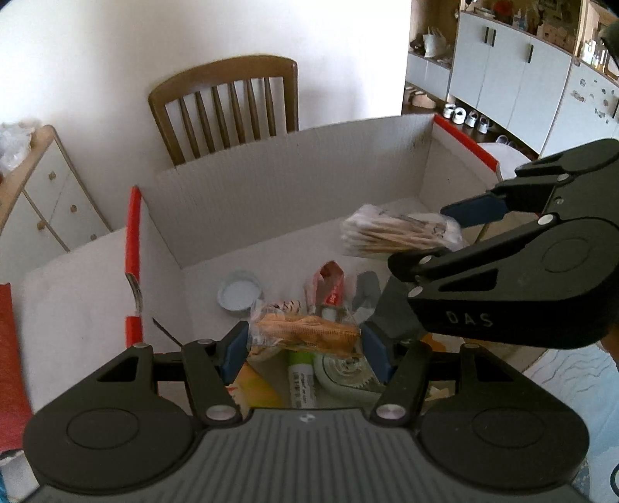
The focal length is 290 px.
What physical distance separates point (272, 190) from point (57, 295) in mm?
290

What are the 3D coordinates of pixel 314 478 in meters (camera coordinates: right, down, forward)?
(0.002, 0.039, 0.041)

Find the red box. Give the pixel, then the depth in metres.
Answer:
[134,224], 0.163 metres

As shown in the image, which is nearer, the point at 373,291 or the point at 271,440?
the point at 271,440

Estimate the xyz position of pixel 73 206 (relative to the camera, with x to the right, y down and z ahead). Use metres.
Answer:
(-0.713, -0.158, 0.666)

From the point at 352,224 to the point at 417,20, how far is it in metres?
2.986

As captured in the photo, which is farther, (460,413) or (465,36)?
(465,36)

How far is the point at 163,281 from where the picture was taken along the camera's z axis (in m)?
0.191

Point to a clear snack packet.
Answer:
(304, 332)

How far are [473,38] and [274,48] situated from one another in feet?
5.952

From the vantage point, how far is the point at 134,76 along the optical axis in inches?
24.16

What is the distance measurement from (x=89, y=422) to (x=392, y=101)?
1.270m

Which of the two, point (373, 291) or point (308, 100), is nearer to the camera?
point (373, 291)

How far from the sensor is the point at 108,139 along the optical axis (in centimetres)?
71.2

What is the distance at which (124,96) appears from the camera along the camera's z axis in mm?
640

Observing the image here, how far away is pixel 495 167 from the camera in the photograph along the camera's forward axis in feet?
0.624

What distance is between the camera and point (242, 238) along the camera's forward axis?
0.266 meters

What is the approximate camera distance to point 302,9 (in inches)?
25.33

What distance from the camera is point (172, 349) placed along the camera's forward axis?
0.161 meters
